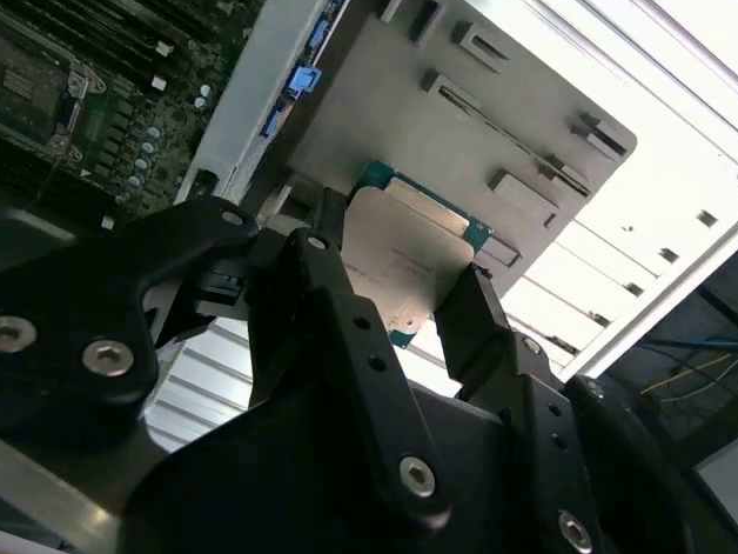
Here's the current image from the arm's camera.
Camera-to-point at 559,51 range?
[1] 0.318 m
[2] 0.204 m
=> 1
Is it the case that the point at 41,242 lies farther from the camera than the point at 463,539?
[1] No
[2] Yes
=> 2
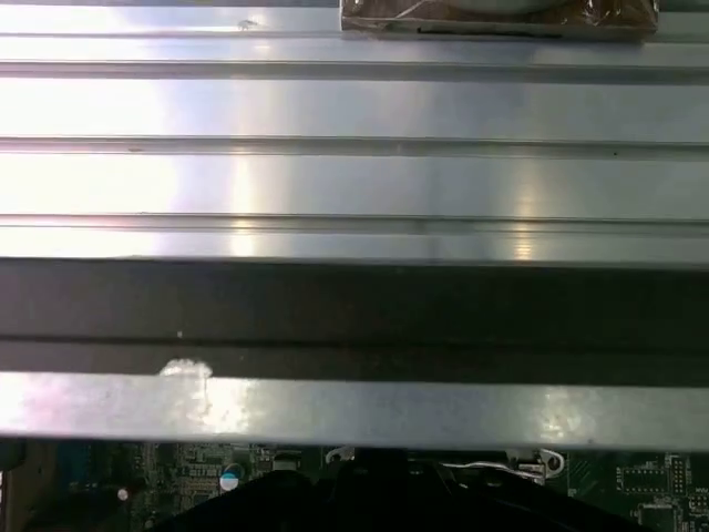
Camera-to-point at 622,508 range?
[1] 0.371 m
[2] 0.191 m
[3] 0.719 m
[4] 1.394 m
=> 2
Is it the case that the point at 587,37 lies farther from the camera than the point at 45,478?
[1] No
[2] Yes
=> 2
